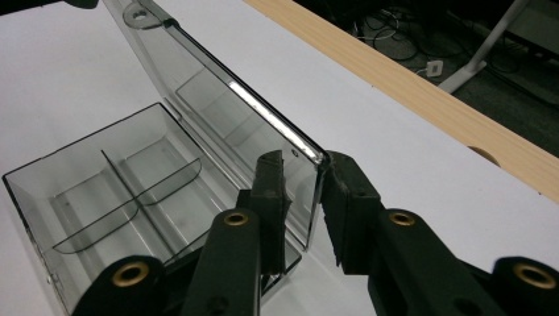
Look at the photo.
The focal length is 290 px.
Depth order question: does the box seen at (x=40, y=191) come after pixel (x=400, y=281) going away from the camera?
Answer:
Yes
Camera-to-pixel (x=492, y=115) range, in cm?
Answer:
Roughly 127.2 centimeters
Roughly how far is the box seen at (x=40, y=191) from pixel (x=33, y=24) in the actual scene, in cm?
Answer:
Roughly 28.3 centimeters
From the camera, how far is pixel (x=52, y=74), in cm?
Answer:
Roughly 32.6 centimeters
